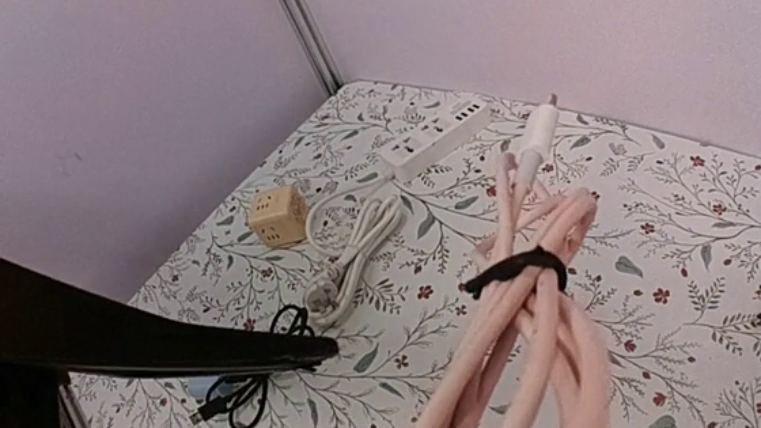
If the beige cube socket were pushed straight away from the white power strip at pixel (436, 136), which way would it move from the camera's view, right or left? left
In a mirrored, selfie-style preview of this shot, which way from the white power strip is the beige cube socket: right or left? right
